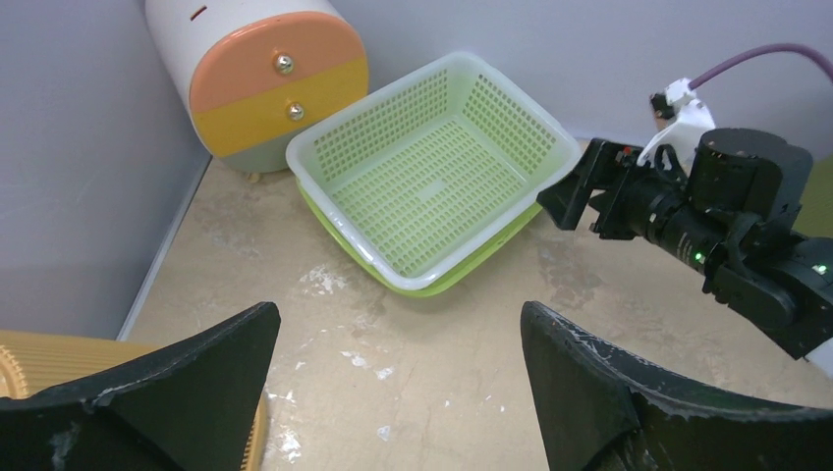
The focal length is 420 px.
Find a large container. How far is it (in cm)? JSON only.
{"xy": [264, 58], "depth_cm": 45.4}
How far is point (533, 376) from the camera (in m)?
0.131
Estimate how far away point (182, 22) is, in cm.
45.6
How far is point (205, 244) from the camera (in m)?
0.584
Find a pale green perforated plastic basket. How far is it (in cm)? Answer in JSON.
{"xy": [423, 167], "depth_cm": 68.2}
